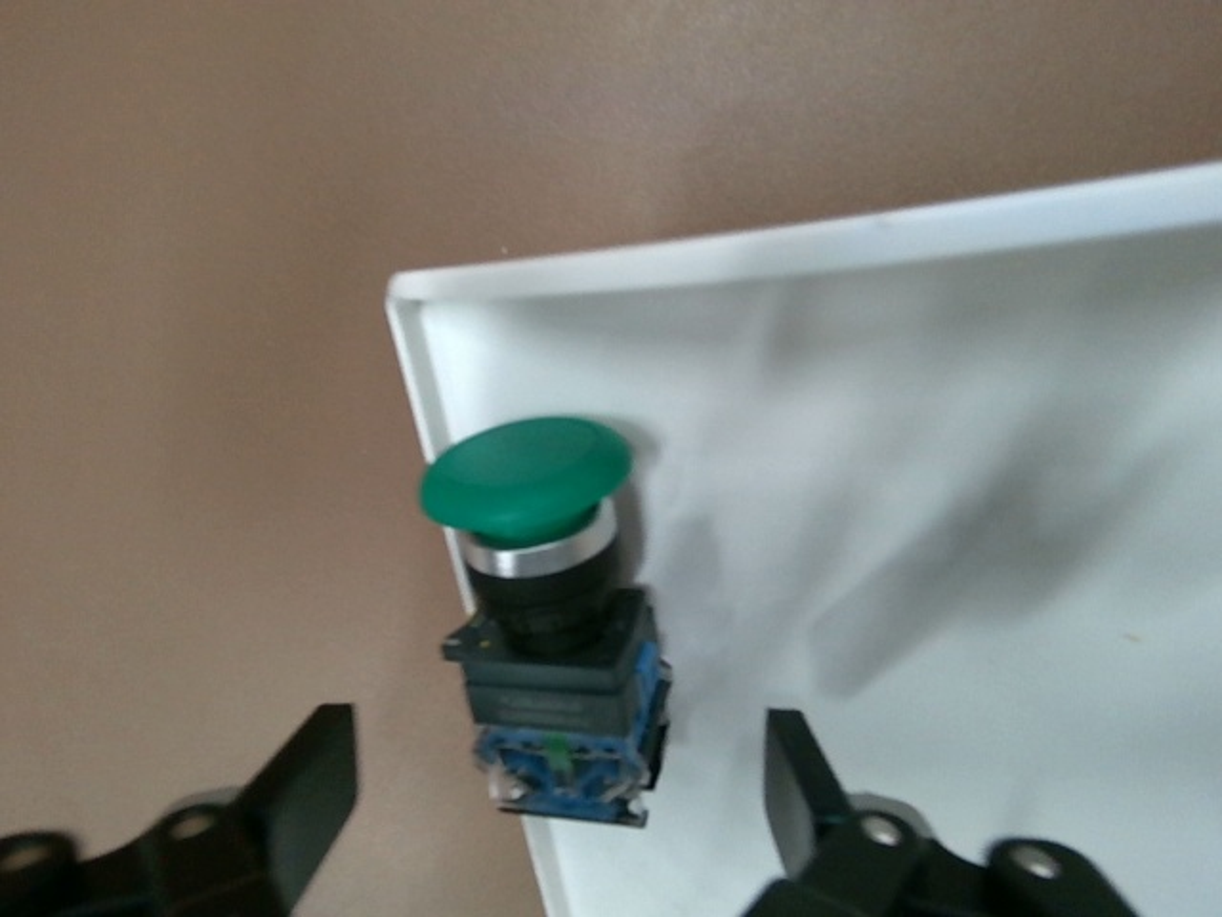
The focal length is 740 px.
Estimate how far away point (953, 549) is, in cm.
17.4
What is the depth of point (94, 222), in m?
0.244
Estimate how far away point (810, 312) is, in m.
0.161
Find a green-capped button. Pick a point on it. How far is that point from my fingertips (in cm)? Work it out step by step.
Where the fingertips would meet: at (567, 730), depth ≈ 16.4 cm
Green-capped button: at (520, 486), depth ≈ 15.1 cm
Forward = object depth − fingertip depth = 15.1 − 16.4 = -1.3 cm
Right of the fingertips ≈ -0.9 cm
Down from the fingertips ≈ -5.5 cm
Straight-line distance = √(forward² + right² + down²) = √((-1.3)² + (-0.9)² + (-5.5)²) = 5.7 cm
